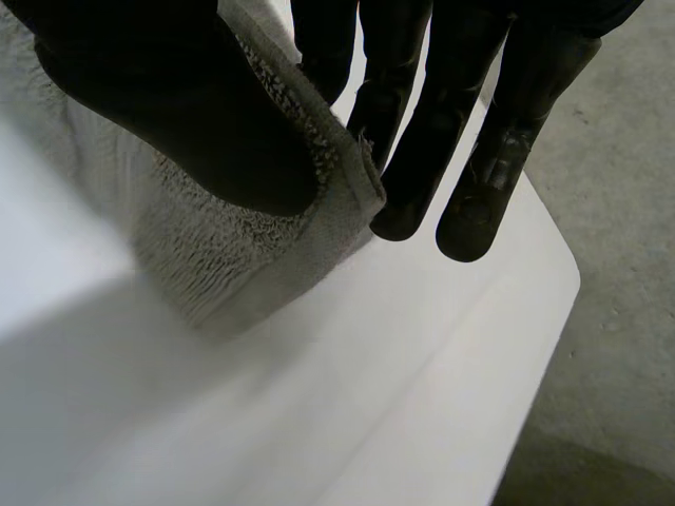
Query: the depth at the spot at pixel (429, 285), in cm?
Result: 40.8 centimeters
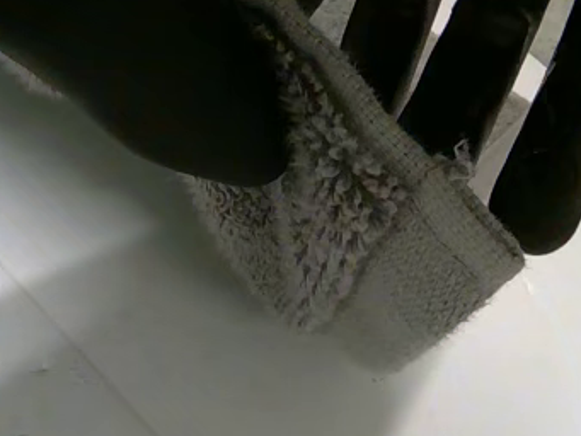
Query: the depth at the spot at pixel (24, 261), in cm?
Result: 16.2 centimeters
